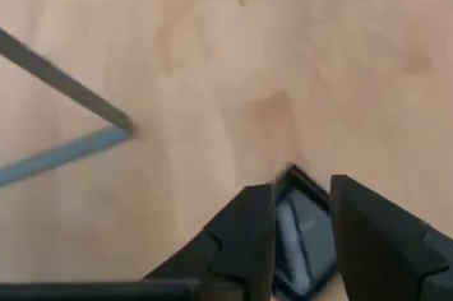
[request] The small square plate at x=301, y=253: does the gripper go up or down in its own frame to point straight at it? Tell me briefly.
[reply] Go down.
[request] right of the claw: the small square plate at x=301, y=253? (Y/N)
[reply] Y
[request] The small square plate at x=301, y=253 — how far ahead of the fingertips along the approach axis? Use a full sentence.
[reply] Along the gripper's pointing direction, the small square plate at x=301, y=253 lies ahead of the fingertips by 3.7 in.
